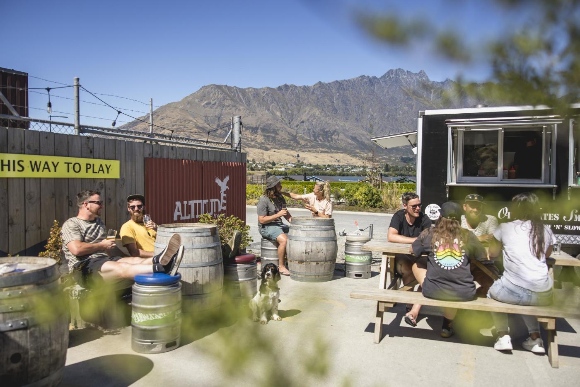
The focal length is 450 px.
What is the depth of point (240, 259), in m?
5.486
